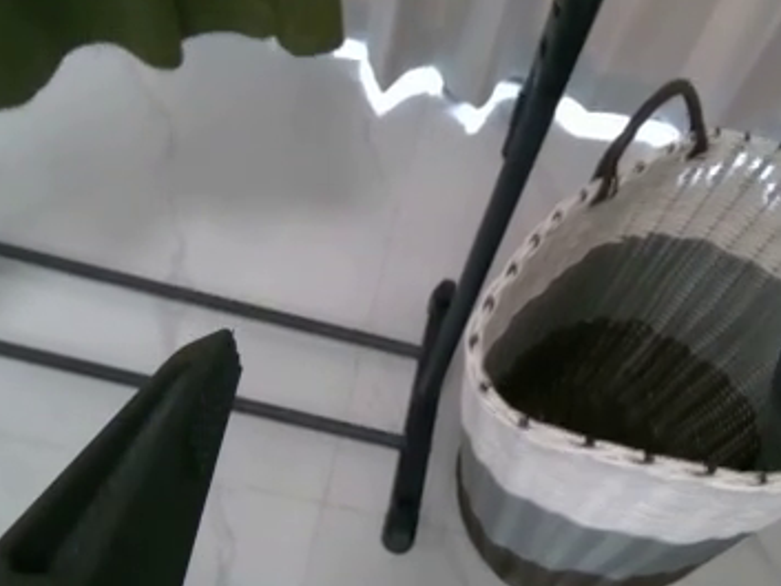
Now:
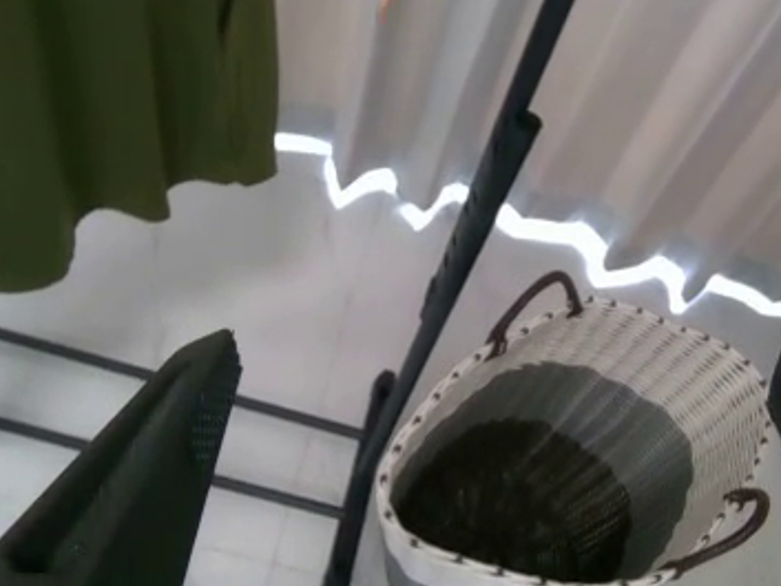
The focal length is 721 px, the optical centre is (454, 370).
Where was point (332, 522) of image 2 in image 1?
[392, 454]
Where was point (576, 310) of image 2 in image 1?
[699, 147]
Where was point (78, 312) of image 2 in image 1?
[84, 225]
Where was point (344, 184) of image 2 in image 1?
[384, 86]
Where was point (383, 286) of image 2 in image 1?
[435, 192]
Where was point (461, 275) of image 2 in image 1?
[567, 60]
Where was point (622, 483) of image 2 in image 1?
[743, 393]
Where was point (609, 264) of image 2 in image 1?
hidden
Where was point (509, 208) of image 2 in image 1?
[573, 102]
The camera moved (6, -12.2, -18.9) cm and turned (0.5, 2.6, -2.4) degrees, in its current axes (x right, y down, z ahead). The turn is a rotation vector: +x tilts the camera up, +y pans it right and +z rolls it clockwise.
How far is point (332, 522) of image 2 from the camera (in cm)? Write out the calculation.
Same point in image 1: (392, 454)
Lens distortion: small
Corrected for the turn = (392, 454) rotated by (-0.5, -2.6, 2.4) degrees = (355, 457)
Shift in y = 457 - 522 = -65 px
Pixels from centre = 457 - 370 = 87 px
Depth = (focal length × move down - pixels from centre × move ahead) / shift = (721 × (-12.2) - 87 × (-18.9)) / (-65) = (-8796.2 - (-1644.3)) / (-65) = -7151.9 / (-65) = 110.0 cm
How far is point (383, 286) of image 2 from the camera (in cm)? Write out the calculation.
Same point in image 1: (435, 192)
Lens distortion: small
Corrected for the turn = (435, 192) rotated by (-0.5, -2.6, 2.4) degrees = (410, 197)
Shift in y = 197 - 286 = -89 px
Pixels from centre = 197 - 370 = -173 px
Depth = (focal length × move down - pixels from centre × move ahead) / shift = (721 × (-12.2) - (-173) × (-18.9)) / (-89) = (-8796.2 - 3269.7) / (-89) = -12065.9 / (-89) = 135.6 cm
